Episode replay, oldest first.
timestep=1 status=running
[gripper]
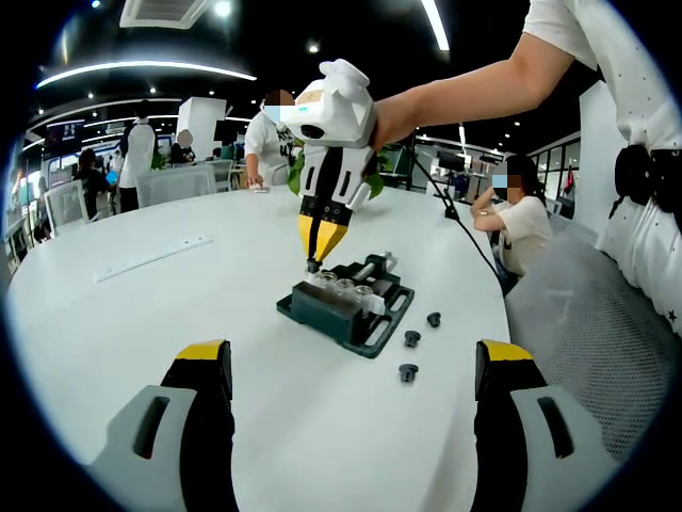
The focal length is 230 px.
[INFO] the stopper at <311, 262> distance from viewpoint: 10 inches
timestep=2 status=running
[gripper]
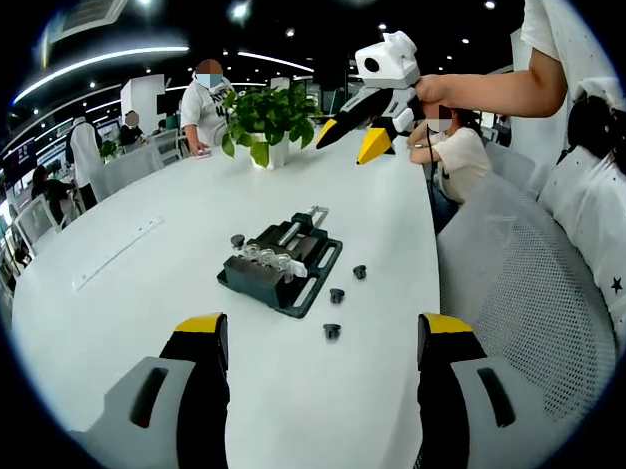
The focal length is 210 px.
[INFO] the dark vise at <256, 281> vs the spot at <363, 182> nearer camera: the dark vise at <256, 281>
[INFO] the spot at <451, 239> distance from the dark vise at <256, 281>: 12 inches
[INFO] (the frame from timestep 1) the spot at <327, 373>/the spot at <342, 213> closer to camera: the spot at <327, 373>
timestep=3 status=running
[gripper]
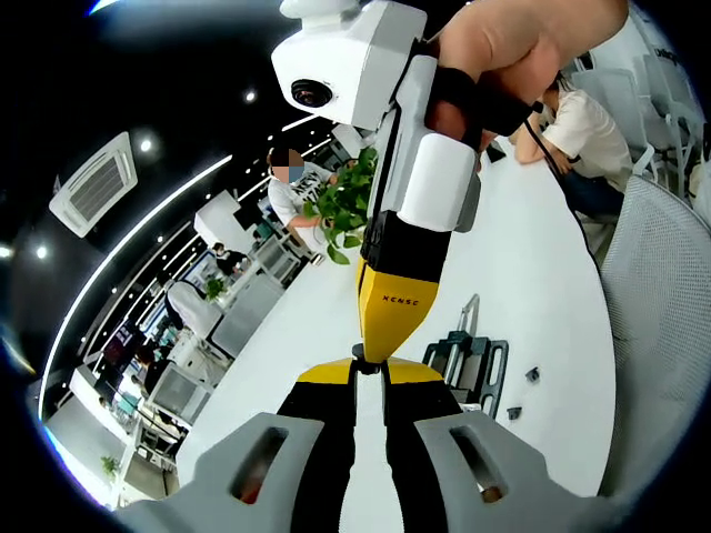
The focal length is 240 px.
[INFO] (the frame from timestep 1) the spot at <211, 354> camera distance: 3 inches
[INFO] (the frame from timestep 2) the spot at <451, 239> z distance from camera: 12 inches
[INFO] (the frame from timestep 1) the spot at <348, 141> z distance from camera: 8 inches
